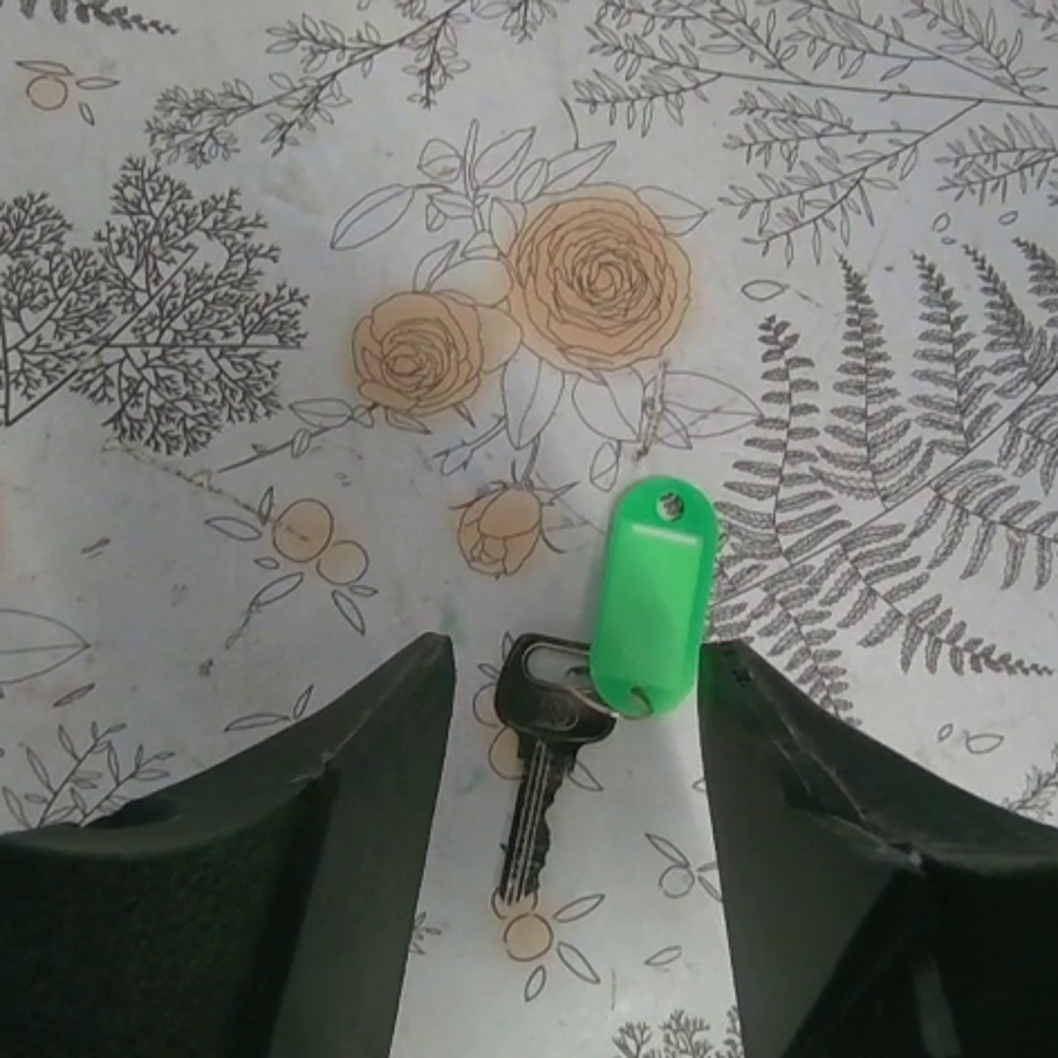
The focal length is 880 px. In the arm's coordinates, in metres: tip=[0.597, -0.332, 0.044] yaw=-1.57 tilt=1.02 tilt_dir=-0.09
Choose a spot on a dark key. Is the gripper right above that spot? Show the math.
Dark key: pixel (554, 711)
Spot straight below the gripper: (552, 660)
Error right in the image ≈ 0.000 m
Error up in the image ≈ -0.010 m
Image right, in the arm's axes = (cos(yaw), sin(yaw)) = (cos(-1.57), sin(-1.57)) = (0.001, -1.000)
Image up, in the arm's axes = (-sin(yaw), cos(yaw)) = (1.000, 0.001)
Move = error right * image right + error up * image up = 0.000 * (0.001, -1.000) + (-0.010) * (1.000, 0.001) = (-0.010, 0.000) m
New position = tip + move = (0.597, -0.332) + (-0.010, 0.000) = (0.587, -0.332) m
Distance to move = sqrt((-0.010)^2 + 0.000^2) = 0.010 m
Lined up (within 0.02 m)? 0.010 < 0.02, so yes
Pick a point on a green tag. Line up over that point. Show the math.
Green tag: pixel (648, 633)
Spot straight below the gripper: (552, 660)
Error right in the image ≈ 0.019 m
Error up in the image ≈ 0.006 m
Image right, in the arm's axes = (cos(yaw), sin(yaw)) = (cos(-1.57), sin(-1.57)) = (0.001, -1.000)
Image up, in the arm's axes = (-sin(yaw), cos(yaw)) = (1.000, 0.001)
Move = error right * image right + error up * image up = 0.019 * (0.001, -1.000) + 0.006 * (1.000, 0.001) = (0.006, -0.019) m
New position = tip + move = (0.597, -0.332) + (0.006, -0.019) = (0.603, -0.351) m
Distance to move = sqrt(0.006^2 + (-0.019)^2) = 0.01992 m
Lined up before moving (within 0.02 m)? 0.01992 < 0.02, so yes
